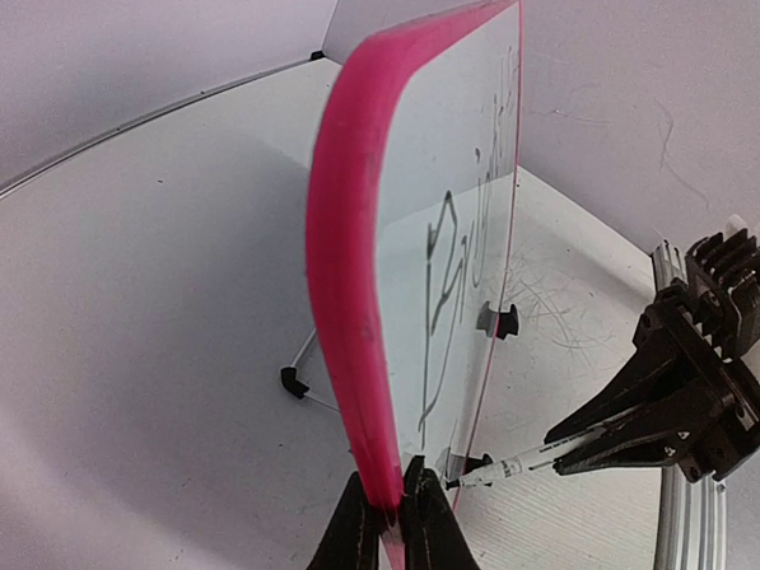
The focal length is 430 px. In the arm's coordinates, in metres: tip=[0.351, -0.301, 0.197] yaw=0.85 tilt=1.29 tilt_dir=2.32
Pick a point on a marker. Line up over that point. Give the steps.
Marker: at (539, 457)
Where the gripper would land: (292, 566)
Gap right in the image ≈ 0.092 m
Gap up in the image ≈ 0.039 m
Image right, in the arm's axes = (cos(yaw), sin(yaw)) = (cos(0.85), sin(0.85)) = (0.660, 0.751)
Image up, in the arm's axes = (-sin(yaw), cos(yaw)) = (-0.751, 0.660)
Move = gap right × image right + gap up × image up = 0.092 × (0.660, 0.751) + 0.039 × (-0.751, 0.660) = (0.031, 0.095) m
Goal = tip + move = (0.351, -0.301) + (0.031, 0.095) = (0.382, -0.206) m
Length of the move = √(0.031² + 0.095²) = 0.100 m
Lined up before the move (within 0.02 m)? 0.100 ≥ 0.02, so no
